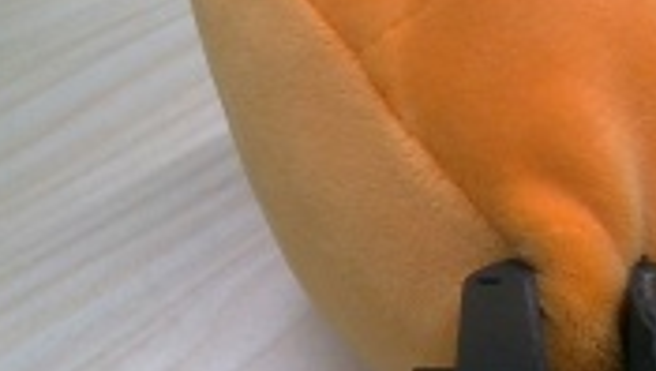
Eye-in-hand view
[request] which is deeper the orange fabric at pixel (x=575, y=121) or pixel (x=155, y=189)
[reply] Given the orange fabric at pixel (x=575, y=121) and pixel (x=155, y=189), the farther one from the lens is pixel (x=155, y=189).
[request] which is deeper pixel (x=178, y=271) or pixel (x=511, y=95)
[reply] Given pixel (x=178, y=271) and pixel (x=511, y=95), the farther one from the lens is pixel (x=178, y=271).
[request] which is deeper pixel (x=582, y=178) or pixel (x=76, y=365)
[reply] Given pixel (x=582, y=178) and pixel (x=76, y=365), the farther one from the lens is pixel (x=76, y=365).
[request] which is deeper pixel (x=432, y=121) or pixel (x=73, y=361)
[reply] Given pixel (x=432, y=121) and pixel (x=73, y=361), the farther one from the lens is pixel (x=73, y=361).
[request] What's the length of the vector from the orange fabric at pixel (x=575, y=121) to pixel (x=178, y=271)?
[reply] distance from the orange fabric at pixel (x=575, y=121) to pixel (x=178, y=271) is roughly 132 mm
